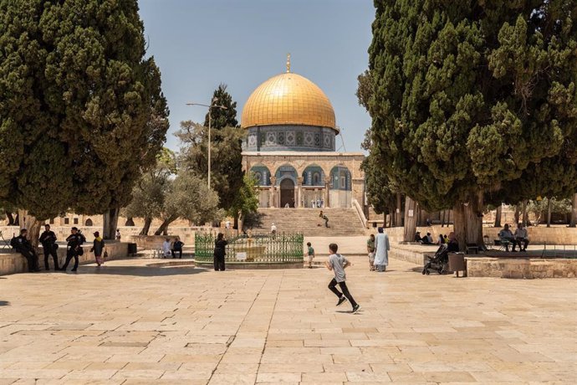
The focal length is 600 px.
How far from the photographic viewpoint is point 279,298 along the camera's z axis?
10.8 meters

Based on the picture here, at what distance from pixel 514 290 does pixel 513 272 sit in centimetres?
263

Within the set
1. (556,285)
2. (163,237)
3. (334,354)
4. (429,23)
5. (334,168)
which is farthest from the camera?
(334,168)

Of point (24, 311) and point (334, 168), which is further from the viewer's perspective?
point (334, 168)

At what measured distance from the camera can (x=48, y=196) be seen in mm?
15102

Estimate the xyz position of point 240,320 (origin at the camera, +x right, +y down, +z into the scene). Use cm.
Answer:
(-66, 176, 822)

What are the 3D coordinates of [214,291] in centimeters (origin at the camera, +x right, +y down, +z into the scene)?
(-146, 195, 1180)

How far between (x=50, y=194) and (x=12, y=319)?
7.54 m

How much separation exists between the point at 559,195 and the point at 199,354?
12.2 meters

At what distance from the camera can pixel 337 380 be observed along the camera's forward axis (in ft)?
16.7

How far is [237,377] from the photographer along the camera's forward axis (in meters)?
5.21

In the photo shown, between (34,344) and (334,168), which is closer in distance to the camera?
(34,344)

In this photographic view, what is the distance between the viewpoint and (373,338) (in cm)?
694

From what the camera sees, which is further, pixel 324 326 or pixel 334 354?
pixel 324 326

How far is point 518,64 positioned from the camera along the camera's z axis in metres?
13.6

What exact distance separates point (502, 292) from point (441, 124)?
15.1 feet

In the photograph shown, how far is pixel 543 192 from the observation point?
596 inches

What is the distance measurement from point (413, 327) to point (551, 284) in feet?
21.2

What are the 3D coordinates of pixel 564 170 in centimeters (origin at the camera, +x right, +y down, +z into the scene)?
(673, -54, 1464)

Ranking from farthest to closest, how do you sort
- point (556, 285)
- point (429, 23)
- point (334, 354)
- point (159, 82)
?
point (159, 82) > point (429, 23) > point (556, 285) > point (334, 354)

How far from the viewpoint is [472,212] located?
16.6m

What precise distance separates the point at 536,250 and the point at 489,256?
20.5 ft

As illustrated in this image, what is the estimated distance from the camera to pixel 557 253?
18.7 meters
